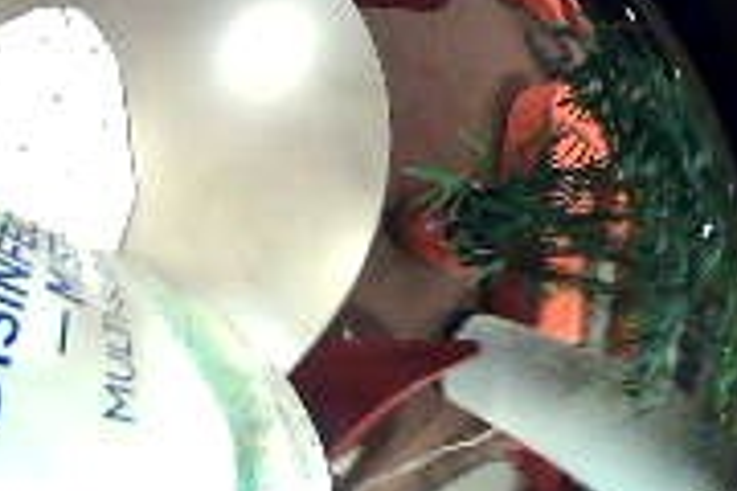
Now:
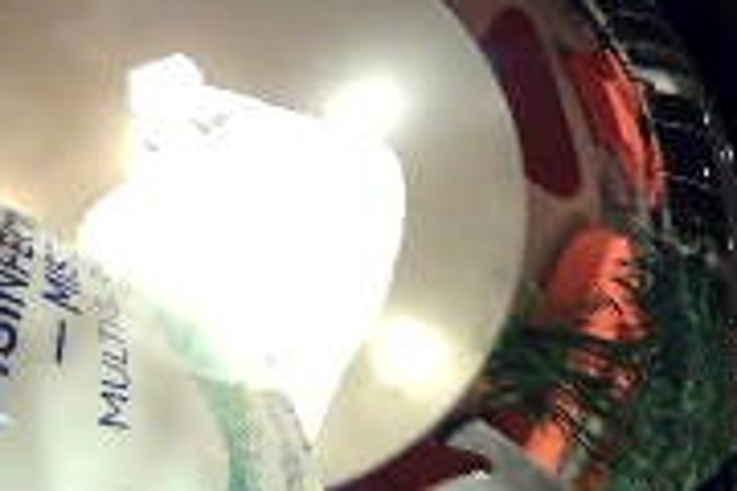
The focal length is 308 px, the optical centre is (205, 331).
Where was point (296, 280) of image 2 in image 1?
[11, 188]
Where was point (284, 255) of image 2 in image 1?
out of view
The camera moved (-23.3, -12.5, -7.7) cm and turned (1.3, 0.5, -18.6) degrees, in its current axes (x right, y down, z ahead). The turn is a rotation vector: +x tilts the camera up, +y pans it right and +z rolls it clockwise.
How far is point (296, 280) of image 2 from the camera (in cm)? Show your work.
Same point in image 1: (11, 188)
Lens distortion: too large to triangulate
Depth ≈ 32.4 cm
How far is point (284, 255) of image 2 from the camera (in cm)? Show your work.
Same point in image 1: out of view, so can't triangulate
Depth ≈ 31.4 cm
